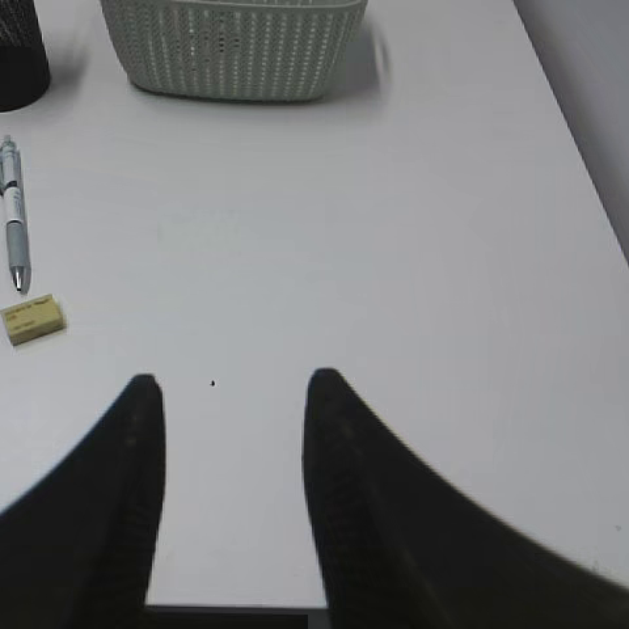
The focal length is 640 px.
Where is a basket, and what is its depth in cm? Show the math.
Location: (202, 49)
Opposite edges: (115, 50), (343, 50)
Apparent span = 343 - 115 = 228 px
Actual span: about 17.1 cm
Distance from the camera = focal length * actual span / apparent span = 640 * 17.1 / 228 = 48.0 cm
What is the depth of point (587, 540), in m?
0.330
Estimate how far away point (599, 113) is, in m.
0.512
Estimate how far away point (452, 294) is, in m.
0.415
